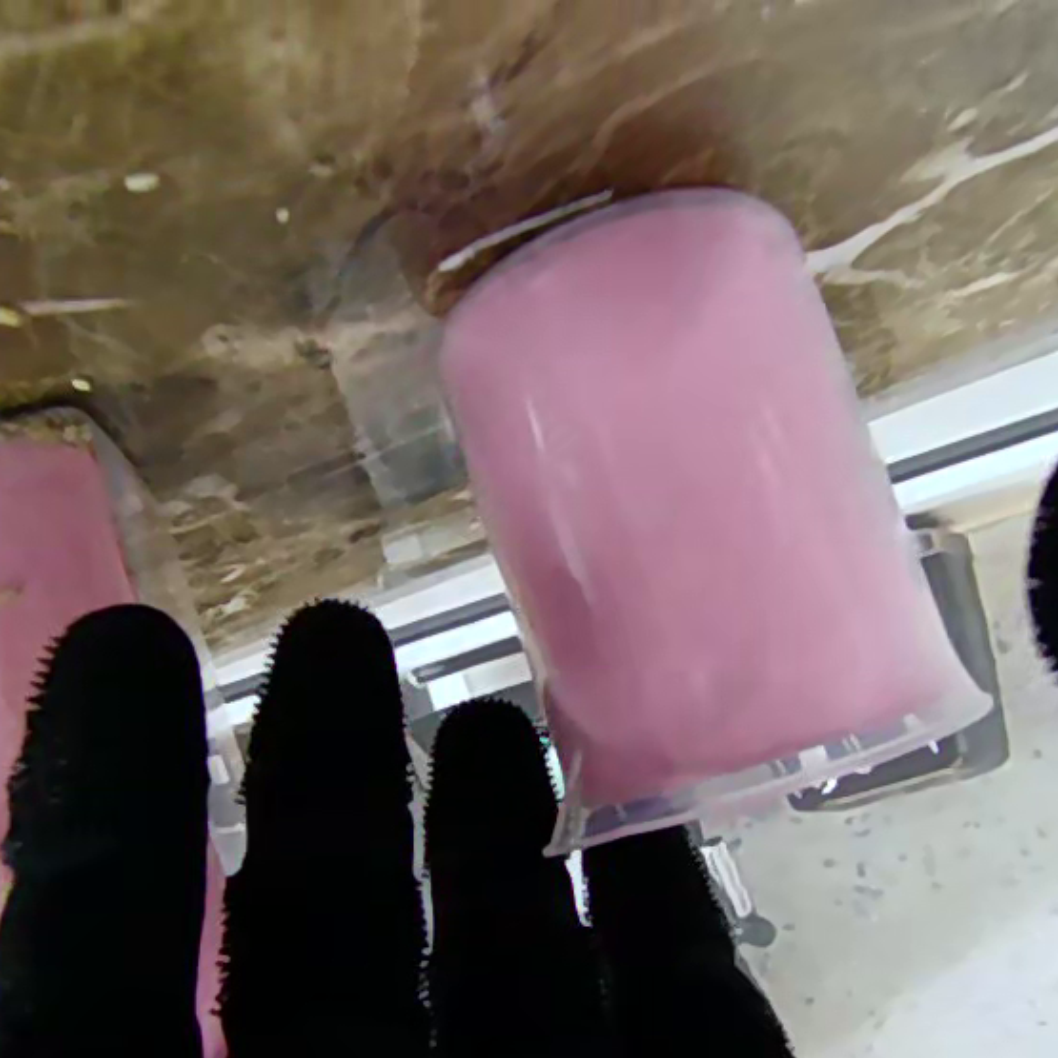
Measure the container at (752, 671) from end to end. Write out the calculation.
True span ≈ 7.6 cm
Endpoints: (569, 223), (780, 798)
Apparent span = √((780 − 569)² + (798 − 223)²) = 612 px
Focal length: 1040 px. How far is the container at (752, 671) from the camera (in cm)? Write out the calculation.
Depth = focal length × true span / apparent span = 1040 × 7.6 / 612 = 12.9 cm
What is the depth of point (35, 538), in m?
0.14
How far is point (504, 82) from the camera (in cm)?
10.8
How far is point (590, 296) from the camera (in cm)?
13.0
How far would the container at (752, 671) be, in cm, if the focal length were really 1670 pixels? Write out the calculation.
Depth = focal length × true span / apparent span = 1670 × 7.6 / 612 = 20.7 cm
